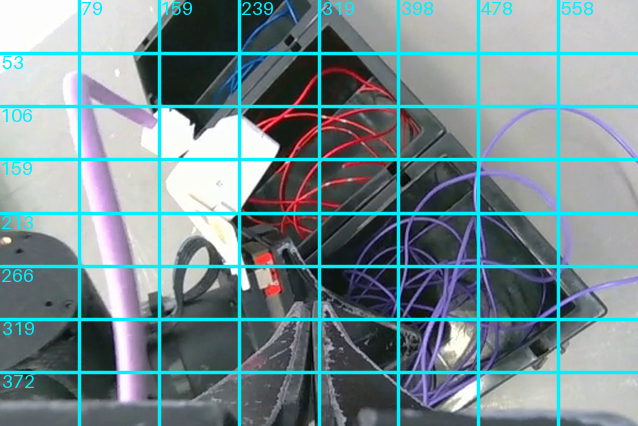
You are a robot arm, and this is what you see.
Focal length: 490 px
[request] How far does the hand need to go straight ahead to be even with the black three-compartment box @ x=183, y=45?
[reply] 29.9 cm.
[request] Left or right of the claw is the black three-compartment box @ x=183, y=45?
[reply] Left.
